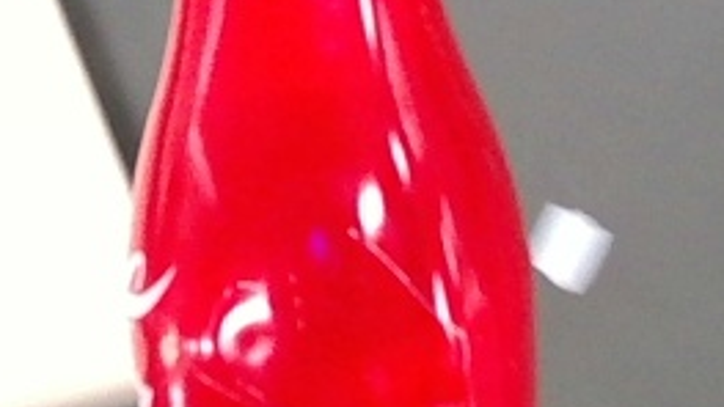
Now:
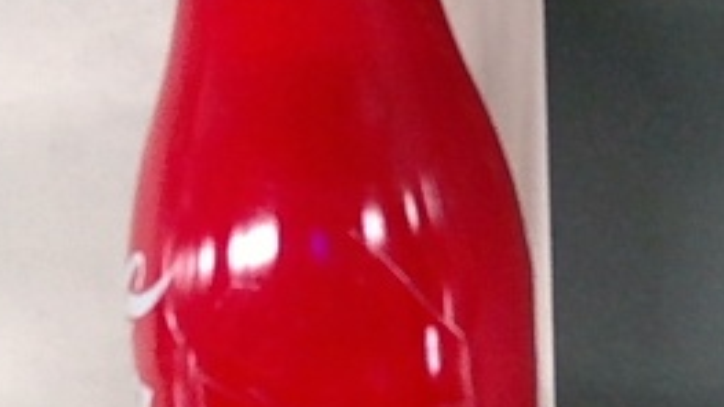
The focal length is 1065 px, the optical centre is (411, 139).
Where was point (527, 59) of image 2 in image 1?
out of view
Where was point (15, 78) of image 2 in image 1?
out of view
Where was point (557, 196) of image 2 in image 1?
out of view
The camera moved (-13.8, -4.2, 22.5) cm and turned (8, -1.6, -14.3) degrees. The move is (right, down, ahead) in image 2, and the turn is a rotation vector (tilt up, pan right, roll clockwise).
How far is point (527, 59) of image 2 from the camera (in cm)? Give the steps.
Match in image 1: out of view, so can't triangulate
Depth by eye ≈ 18.7 cm
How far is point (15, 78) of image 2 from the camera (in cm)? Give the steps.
Match in image 1: out of view, so can't triangulate
Depth by eye ≈ 19.5 cm
